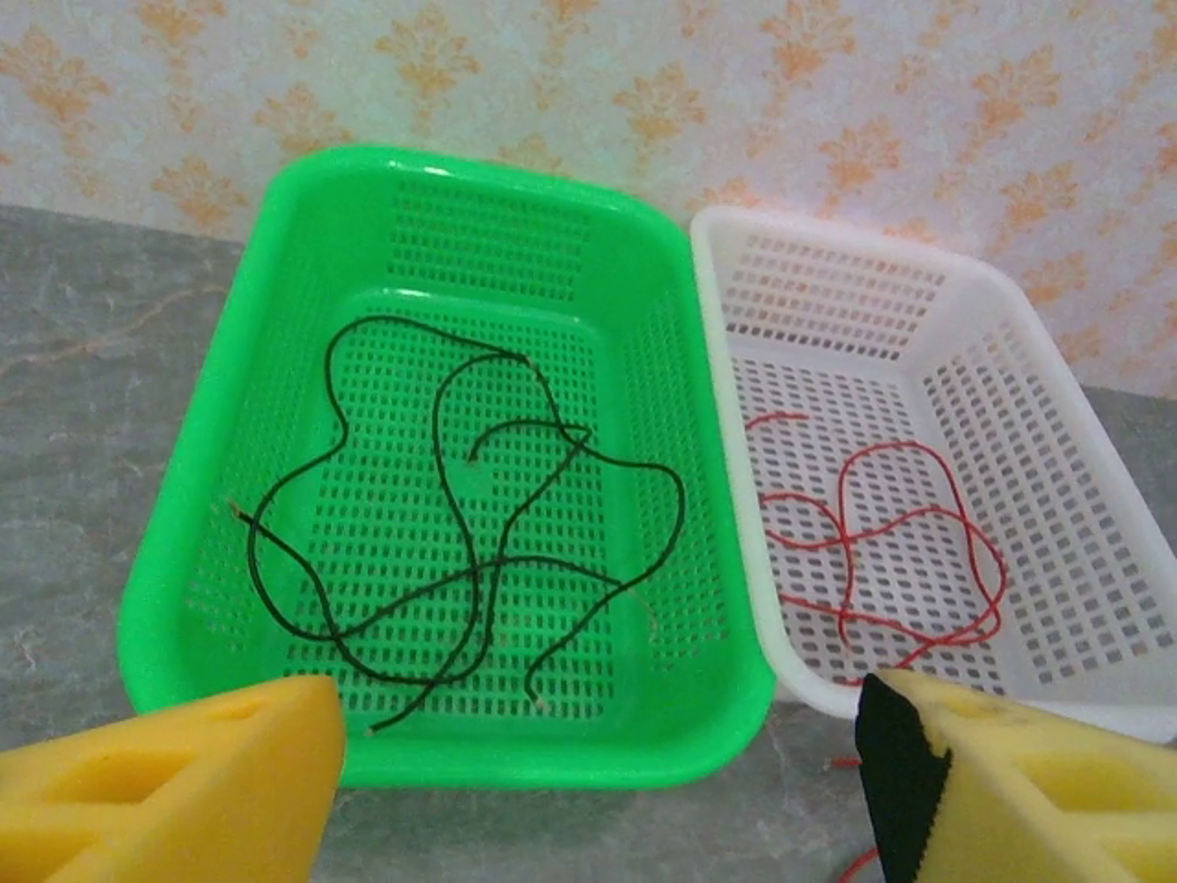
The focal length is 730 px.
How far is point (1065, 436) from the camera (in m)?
0.468
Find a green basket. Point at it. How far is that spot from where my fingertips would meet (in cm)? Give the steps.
Where the fingertips would meet: pixel (588, 711), depth ~ 9.4 cm
Green basket: pixel (460, 166), depth ~ 46.7 cm
Ahead = object depth - fingertip depth = 46.7 - 9.4 = 37.3 cm
Right of the fingertips ~ -7.8 cm
Down from the fingertips ~ -21.4 cm
Straight-line distance = sqrt(ahead**2 + right**2 + down**2) = sqrt(37.3**2 + (-7.8)**2 + (-21.4)**2) = 43.7 cm
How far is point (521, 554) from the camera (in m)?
0.418
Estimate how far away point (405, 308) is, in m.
0.509
